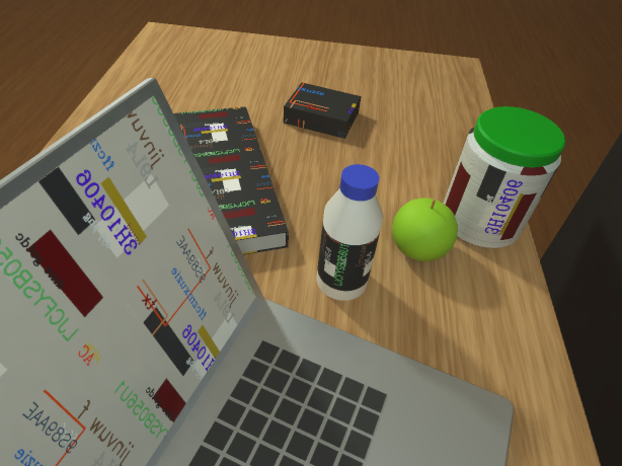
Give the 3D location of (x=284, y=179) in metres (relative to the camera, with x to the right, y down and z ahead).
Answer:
(-0.032, -0.064, 0.571)

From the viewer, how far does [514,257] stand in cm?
50.8

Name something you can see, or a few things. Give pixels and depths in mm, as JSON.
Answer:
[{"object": "box", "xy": [321, 109], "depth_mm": 632}, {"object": "jar", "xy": [502, 174], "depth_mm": 441}, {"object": "bottle", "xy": [350, 234], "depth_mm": 389}]

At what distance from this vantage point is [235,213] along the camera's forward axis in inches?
19.41

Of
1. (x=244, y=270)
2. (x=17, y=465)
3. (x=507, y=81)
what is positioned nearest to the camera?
(x=17, y=465)

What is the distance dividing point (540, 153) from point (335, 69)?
1.396 feet

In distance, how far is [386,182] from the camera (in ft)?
1.90

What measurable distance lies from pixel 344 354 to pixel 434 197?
24.9cm

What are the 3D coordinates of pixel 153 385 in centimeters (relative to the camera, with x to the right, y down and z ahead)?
(-10.8, 10.4, 32.7)

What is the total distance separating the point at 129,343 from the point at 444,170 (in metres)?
0.44

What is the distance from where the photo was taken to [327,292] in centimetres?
45.4

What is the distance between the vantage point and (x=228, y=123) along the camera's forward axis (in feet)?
1.98

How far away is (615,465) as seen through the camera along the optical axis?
815mm

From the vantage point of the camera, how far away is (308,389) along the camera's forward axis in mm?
378

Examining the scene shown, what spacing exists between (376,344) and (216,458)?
156 millimetres

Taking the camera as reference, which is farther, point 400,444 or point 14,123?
point 14,123

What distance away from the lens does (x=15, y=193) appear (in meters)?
0.24

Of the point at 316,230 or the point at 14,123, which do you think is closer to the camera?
the point at 316,230
